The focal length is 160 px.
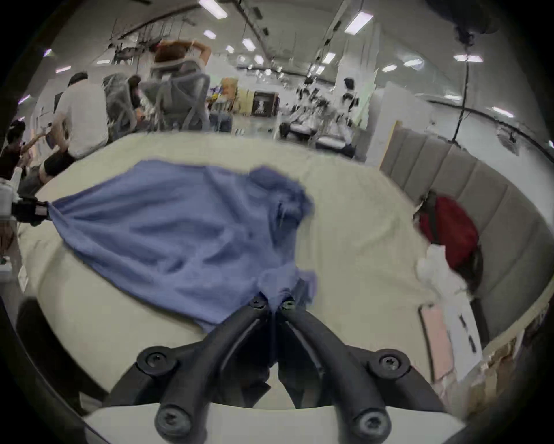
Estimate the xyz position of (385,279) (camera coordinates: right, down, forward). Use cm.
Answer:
(20.3, 10.8, 25.2)

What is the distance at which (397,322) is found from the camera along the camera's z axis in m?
0.185

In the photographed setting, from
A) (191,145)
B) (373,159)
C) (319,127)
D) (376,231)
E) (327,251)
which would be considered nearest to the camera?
(327,251)

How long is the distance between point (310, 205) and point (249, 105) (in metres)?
7.180

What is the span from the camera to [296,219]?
326 mm

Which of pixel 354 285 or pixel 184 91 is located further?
pixel 184 91

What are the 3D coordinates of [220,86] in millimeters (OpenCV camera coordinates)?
(-643, -1544, 1381)

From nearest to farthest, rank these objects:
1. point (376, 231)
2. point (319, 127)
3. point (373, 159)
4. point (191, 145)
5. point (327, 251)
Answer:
1. point (327, 251)
2. point (376, 231)
3. point (191, 145)
4. point (373, 159)
5. point (319, 127)

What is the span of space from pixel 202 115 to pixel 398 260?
1.381 meters

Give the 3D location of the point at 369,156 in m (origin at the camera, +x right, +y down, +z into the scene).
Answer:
(1.654, -1.180, 2.491)

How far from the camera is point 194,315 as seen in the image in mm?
138

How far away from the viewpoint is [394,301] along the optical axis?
21.6cm

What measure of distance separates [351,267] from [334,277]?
0.046 meters

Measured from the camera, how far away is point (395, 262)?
289mm

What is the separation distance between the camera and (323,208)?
1.319 ft

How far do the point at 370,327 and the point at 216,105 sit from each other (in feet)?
5.368

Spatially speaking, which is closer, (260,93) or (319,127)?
(319,127)

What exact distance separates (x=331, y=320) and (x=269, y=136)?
375.9cm

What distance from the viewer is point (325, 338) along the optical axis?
0.200 feet

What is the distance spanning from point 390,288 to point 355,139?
3580mm

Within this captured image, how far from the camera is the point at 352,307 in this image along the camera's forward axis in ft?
0.679

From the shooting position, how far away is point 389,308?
206 mm

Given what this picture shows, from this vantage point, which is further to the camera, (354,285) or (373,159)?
(373,159)
